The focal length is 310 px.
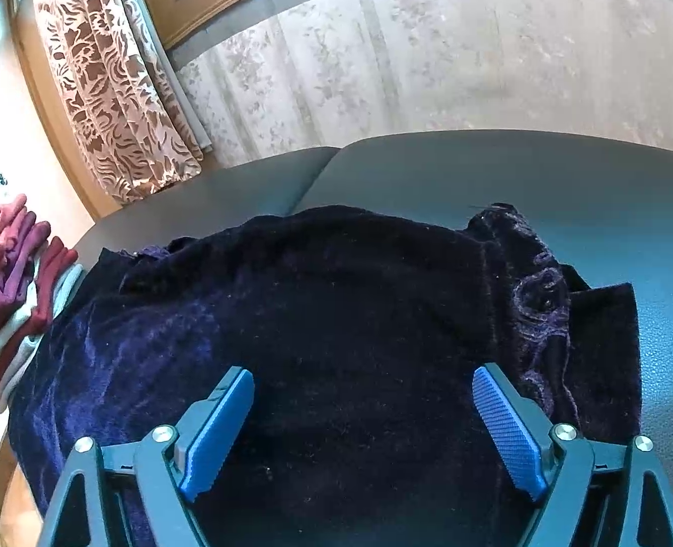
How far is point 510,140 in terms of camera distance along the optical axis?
267 millimetres

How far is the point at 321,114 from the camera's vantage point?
0.530m

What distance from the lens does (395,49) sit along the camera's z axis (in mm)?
381

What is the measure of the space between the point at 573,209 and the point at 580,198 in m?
0.021

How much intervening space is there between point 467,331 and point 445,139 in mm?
257

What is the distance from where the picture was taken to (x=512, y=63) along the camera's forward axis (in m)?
0.313

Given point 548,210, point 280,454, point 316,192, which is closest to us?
point 280,454

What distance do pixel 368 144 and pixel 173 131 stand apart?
441 millimetres

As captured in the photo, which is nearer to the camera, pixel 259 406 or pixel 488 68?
pixel 259 406

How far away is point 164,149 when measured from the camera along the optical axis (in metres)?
0.545

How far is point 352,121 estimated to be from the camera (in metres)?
0.516

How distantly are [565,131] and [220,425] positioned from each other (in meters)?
0.541

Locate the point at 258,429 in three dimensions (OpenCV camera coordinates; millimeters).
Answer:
(-34, 65, 114)

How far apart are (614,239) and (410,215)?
0.526ft

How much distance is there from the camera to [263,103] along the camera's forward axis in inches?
21.95

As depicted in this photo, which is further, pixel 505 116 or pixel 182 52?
pixel 182 52

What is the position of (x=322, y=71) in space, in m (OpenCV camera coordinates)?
(-0.033, -0.360, 0.461)

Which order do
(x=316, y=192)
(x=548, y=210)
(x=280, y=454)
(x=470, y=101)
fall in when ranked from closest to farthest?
(x=280, y=454)
(x=548, y=210)
(x=316, y=192)
(x=470, y=101)

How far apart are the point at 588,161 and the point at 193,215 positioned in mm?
476

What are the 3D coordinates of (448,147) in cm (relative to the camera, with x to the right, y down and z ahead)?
(11.4, -13.3, 28.6)

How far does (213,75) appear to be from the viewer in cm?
53.7

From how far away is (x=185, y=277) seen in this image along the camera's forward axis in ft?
0.636
